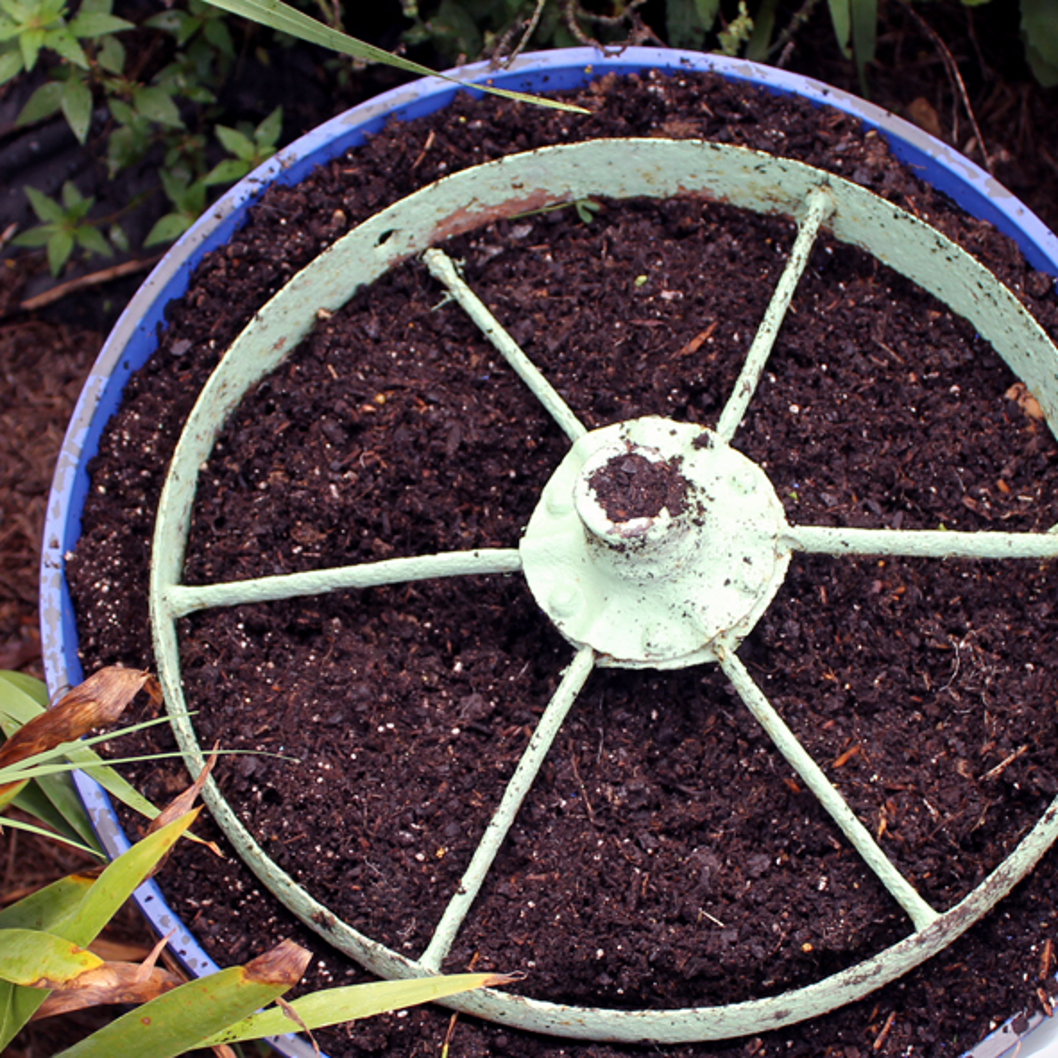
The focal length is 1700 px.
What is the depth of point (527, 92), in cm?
85.9
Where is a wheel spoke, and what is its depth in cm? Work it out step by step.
Location: (341, 580)
Endpoints: (165, 602), (521, 559)
Size in the image = sqrt((521 - 165)^2 + (602 - 559)^2) = 359 px
Real size: about 17.0 cm
Depth = focal length * real size / size in the image = 1700 * 17.0 / 359 = 80.5 cm
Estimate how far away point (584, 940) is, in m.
0.802
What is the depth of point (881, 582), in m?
0.839
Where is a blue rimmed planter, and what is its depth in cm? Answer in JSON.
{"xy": [573, 76], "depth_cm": 85.2}
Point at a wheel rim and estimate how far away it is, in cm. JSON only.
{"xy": [659, 545], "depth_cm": 76.1}
